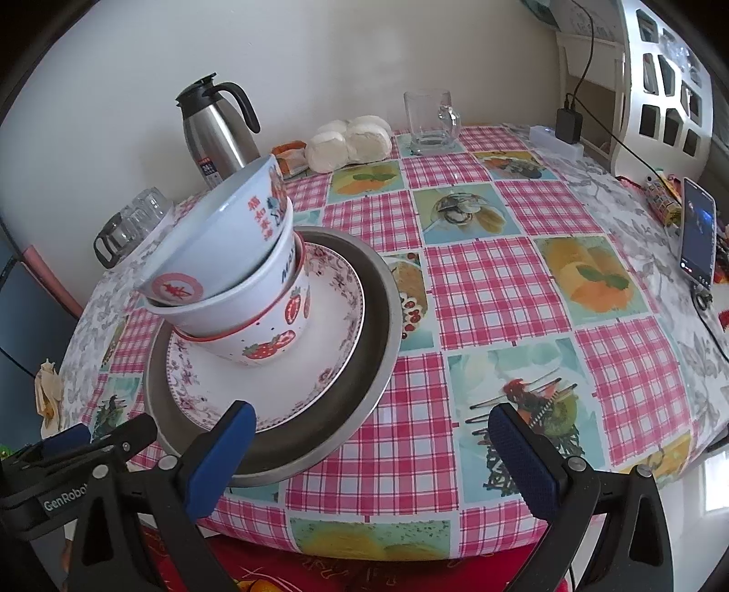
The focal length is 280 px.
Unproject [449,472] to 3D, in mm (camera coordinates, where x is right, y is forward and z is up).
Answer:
(54, 165, -102)

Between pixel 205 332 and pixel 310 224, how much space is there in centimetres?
25.8

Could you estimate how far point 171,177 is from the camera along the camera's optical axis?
22.70 inches

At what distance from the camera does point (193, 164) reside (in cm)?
56.2

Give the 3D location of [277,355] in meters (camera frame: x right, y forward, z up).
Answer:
(-0.068, 0.199, -0.026)

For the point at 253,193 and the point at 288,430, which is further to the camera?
the point at 288,430

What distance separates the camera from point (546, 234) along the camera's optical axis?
0.263m

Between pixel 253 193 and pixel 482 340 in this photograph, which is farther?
pixel 482 340

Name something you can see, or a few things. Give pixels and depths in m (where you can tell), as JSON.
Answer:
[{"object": "phone", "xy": [697, 232]}, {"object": "floral plate", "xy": [283, 387], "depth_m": 0.191}, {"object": "top bowl", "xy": [214, 237], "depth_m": 0.103}, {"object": "glass mug", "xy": [431, 121]}, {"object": "metal pan", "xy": [378, 292], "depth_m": 0.197}, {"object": "steel thermos", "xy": [214, 132], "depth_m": 0.366}]

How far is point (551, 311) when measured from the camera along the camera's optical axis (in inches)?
8.39

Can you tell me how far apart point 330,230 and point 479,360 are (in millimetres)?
171

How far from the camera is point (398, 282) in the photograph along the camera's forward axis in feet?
0.881

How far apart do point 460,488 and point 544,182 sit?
0.407m

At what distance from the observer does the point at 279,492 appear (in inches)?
6.81

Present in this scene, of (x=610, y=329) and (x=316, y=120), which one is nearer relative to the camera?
(x=610, y=329)

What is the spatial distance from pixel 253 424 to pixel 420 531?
0.441 feet

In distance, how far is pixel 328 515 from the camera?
0.160 meters

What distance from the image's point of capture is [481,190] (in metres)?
0.329
